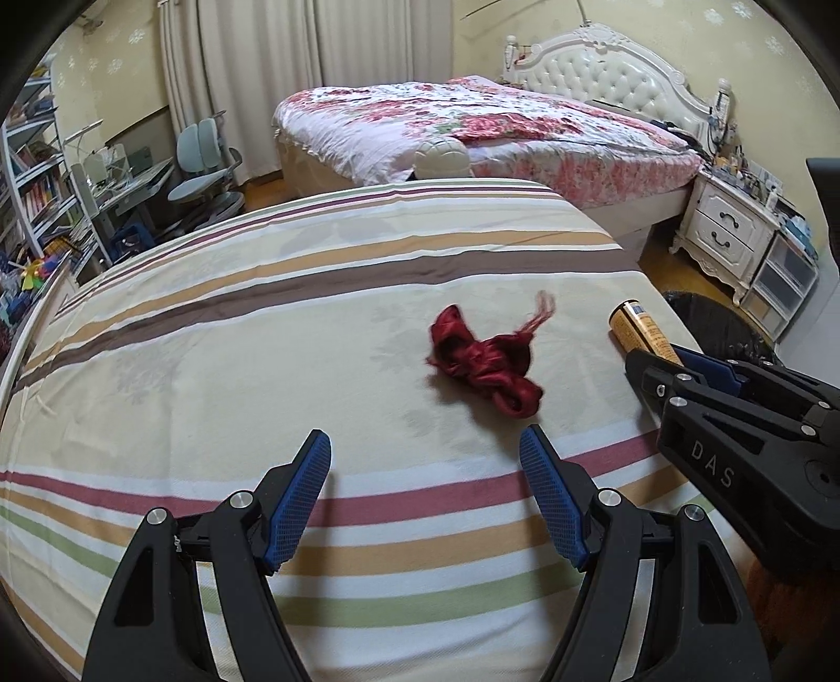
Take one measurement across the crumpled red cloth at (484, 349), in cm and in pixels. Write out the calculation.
True span ~ 4.4 cm
Edge pixels: (431, 342), (531, 355)
Apparent span = sqrt((531 - 431)**2 + (355 - 342)**2) = 101 px
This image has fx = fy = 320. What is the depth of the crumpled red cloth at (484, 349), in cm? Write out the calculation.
Distance from the camera = focal length * true span / apparent span = 320 * 4.4 / 101 = 13.9 cm
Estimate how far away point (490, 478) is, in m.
0.119
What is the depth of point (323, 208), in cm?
28.8
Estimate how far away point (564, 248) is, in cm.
22.6
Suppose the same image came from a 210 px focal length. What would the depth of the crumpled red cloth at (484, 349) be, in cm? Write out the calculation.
Distance from the camera = focal length * true span / apparent span = 210 * 4.4 / 101 = 9.1 cm
